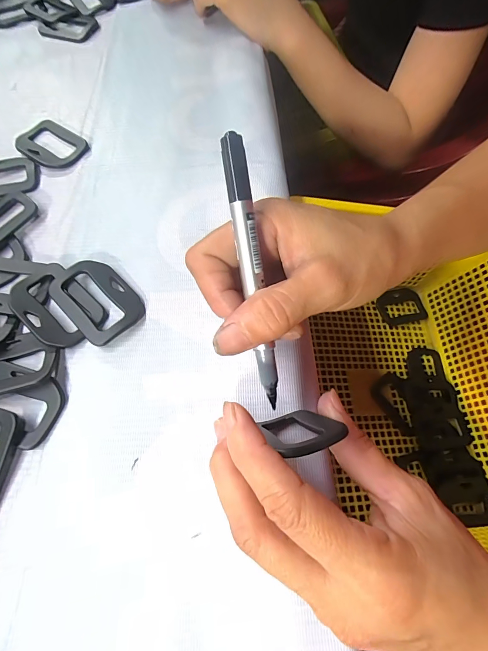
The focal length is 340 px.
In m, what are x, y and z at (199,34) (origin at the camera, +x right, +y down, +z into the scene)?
(-0.046, -0.299, 0.344)

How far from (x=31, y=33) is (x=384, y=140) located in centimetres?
41.2

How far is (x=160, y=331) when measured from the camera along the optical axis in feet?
0.707

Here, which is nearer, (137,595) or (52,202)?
(137,595)

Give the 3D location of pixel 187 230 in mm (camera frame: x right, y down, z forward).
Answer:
(-43, -70, 247)

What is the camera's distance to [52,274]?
225 mm

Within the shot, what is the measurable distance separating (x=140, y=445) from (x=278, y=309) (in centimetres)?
11.6

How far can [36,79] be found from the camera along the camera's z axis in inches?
12.84

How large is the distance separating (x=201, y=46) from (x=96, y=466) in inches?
15.36

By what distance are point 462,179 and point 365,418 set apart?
0.738ft

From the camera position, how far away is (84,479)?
0.183m

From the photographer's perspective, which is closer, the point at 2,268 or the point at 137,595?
the point at 137,595

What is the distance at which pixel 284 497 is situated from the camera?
0.379 feet

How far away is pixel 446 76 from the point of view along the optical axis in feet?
1.242

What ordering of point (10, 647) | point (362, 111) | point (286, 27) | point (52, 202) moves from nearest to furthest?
point (10, 647) < point (52, 202) < point (286, 27) < point (362, 111)

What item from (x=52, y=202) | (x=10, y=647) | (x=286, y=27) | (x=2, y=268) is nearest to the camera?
(x=10, y=647)

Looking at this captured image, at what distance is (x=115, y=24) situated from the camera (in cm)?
35.3

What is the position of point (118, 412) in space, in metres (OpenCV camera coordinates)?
(-0.075, 0.051, 0.197)

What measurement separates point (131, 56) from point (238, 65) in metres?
0.109

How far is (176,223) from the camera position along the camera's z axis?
9.85 inches

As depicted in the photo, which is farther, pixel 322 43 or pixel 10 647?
pixel 322 43

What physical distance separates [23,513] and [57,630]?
0.056 m

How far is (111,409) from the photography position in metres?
0.197
